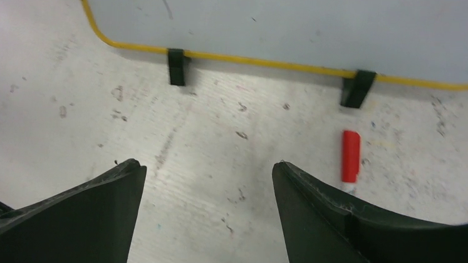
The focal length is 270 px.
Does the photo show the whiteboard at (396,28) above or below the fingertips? above
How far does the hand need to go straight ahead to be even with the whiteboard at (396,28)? 7.6 centimetres
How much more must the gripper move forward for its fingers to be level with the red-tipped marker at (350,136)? 5.4 centimetres
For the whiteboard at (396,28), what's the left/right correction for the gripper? right 11.9 centimetres
